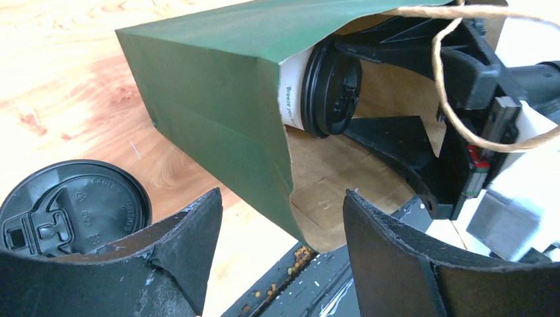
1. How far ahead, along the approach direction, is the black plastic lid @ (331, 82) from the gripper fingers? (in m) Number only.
0.103
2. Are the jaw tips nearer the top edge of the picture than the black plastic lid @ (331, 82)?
no
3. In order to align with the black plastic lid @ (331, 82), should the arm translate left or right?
right
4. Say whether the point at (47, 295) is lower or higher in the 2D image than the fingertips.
lower
